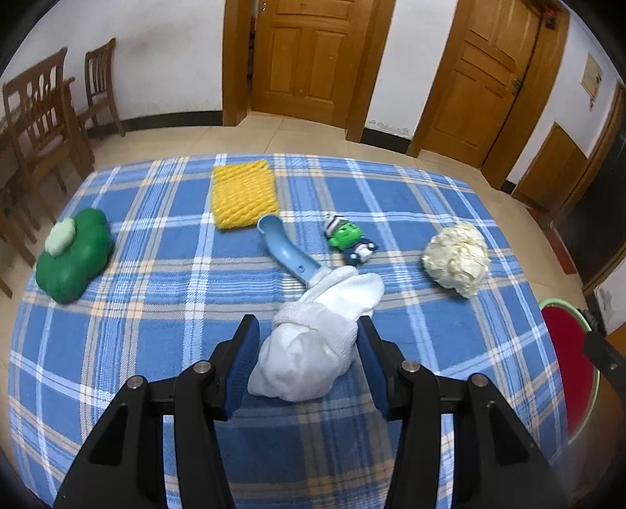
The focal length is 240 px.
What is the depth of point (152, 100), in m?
1.235
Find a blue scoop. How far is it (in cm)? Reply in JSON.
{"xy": [298, 264], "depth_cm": 15.7}
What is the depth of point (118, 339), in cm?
11.7
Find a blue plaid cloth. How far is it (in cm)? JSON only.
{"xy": [179, 283], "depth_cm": 15.0}
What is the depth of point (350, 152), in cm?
140.2
